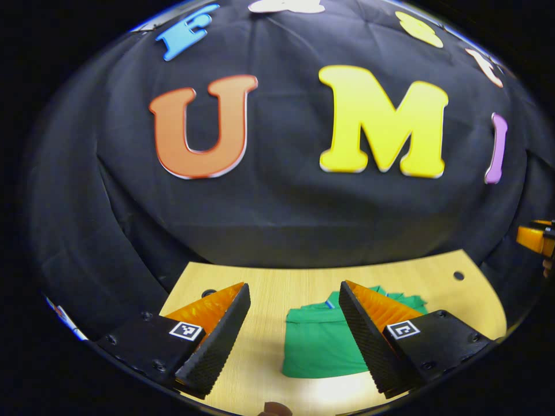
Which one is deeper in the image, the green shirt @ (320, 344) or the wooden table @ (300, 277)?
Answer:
The wooden table is the more distant one.
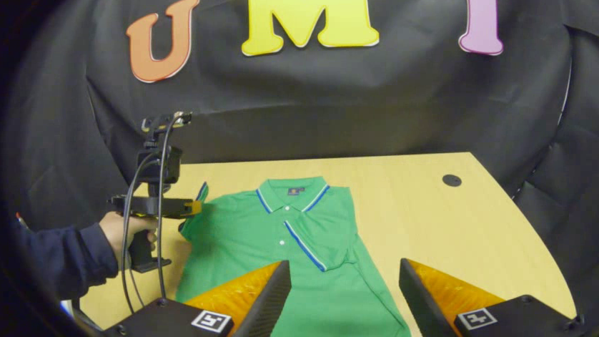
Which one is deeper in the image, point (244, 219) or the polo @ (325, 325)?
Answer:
Point (244, 219) is the more distant one.
